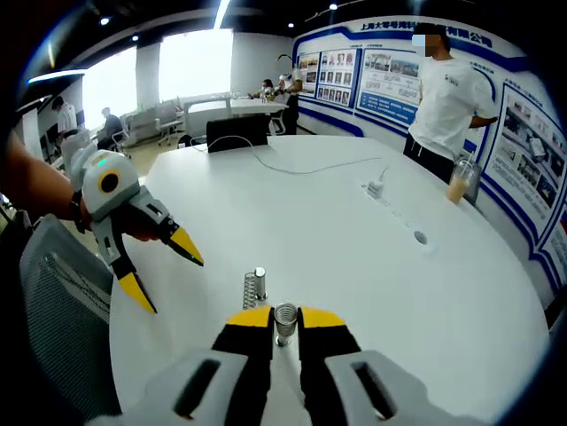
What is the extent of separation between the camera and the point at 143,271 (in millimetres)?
226

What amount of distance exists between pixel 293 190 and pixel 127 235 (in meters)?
0.387

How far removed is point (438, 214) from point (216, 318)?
606 mm

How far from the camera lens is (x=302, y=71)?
3.384 meters

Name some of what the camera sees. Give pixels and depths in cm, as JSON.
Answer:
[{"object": "loose spring", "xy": [250, 287], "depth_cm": 23.5}]

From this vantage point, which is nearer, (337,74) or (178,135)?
(337,74)

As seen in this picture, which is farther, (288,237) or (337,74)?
(337,74)

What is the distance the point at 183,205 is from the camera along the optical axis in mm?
361

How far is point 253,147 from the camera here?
2.122ft

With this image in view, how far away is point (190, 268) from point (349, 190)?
1.311 ft

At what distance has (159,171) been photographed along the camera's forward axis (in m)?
0.483

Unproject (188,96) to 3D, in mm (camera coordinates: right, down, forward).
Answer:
(-2301, -2867, 3218)

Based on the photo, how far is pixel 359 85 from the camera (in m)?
2.172

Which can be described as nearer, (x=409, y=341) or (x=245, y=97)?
(x=409, y=341)

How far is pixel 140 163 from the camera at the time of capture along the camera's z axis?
2424mm

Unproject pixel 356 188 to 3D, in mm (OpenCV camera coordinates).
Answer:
(186, -81, 470)

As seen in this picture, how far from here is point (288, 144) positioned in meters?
0.702

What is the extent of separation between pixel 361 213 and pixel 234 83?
4.723 m
